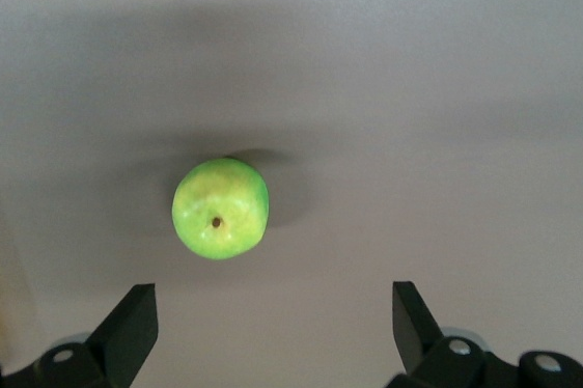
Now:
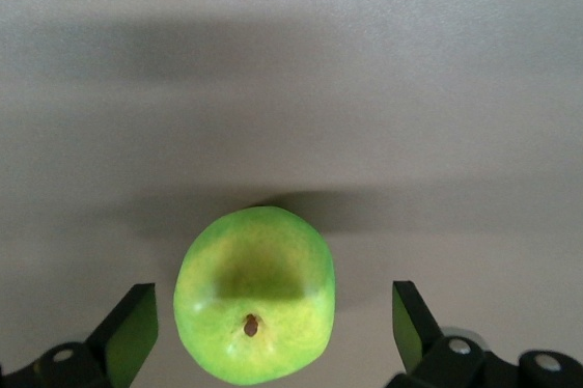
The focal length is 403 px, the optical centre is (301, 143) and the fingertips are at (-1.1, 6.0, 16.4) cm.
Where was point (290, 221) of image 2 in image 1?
[238, 165]
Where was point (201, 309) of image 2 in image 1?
[187, 215]
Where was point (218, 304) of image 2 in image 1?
[196, 210]
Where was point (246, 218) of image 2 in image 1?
[211, 164]
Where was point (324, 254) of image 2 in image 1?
[258, 183]
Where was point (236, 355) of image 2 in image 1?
[208, 239]
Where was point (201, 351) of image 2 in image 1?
[189, 238]
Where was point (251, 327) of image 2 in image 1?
[216, 223]
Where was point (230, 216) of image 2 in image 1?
[203, 163]
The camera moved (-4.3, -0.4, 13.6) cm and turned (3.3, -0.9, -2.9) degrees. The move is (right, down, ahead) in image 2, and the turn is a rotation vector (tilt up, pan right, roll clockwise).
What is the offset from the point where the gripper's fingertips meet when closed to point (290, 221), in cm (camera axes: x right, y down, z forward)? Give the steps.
In image 1: (238, 165)
Lens distortion: small
Corrected for the turn = (238, 165) rotated by (-3.3, 0.9, 2.9) degrees = (243, 185)
Shift in x = 243 − 290 = -47 px
Pixels from centre = 243 − 301 = -58 px
Depth = (focal length × move right − pixels from centre × move ahead) ÷ shift = (403 × (-4.3) − (-58) × 13.6) ÷ (-47) = (-1732.9 − (-788.8)) ÷ (-47) = -944.1 ÷ (-47) = 20.1 cm
Right of the camera = (x − centre x) × depth ÷ focal length = (290 − 301) × 20.1 ÷ 403 = -0.5 cm
Down from the camera = (y − centre y) × depth ÷ focal length = (221 − 143) × 20.1 ÷ 403 = 3.9 cm
Offset = (right, down, depth) − fingertips = (-0.5, 3.9, 20.1) − (-1.1, 6.0, 16.4) = (0.6, -2.1, 3.7) cm
Would closing now pinch that exact spot? no
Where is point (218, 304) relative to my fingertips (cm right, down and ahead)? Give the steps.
In image 1: (196, 210)
Lens distortion: small
Corrected for the turn = (196, 210) rotated by (-3.3, 0.9, 2.9) degrees = (198, 228)
Shift in y = 228 − 304 = -76 px
Pixels from centre = 228 − 143 = 85 px
Depth = (focal length × move down − pixels from centre × move ahead) ÷ shift = (403 × (-0.4) − 85 × 13.6) ÷ (-76) = (-161.2 − 1156) ÷ (-76) = -1317.2 ÷ (-76) = 17.3 cm
Right of the camera = (x − centre x) × depth ÷ focal length = (218 − 301) × 17.3 ÷ 403 = -3.6 cm
Down from the camera = (y − centre y) × depth ÷ focal length = (304 − 143) × 17.3 ÷ 403 = 6.9 cm
Offset = (right, down, depth) − fingertips = (-3.6, 6.9, 17.3) − (-1.1, 6.0, 16.4) = (-2.5, 0.9, 0.9) cm
Would closing now pinch that exact spot? maybe
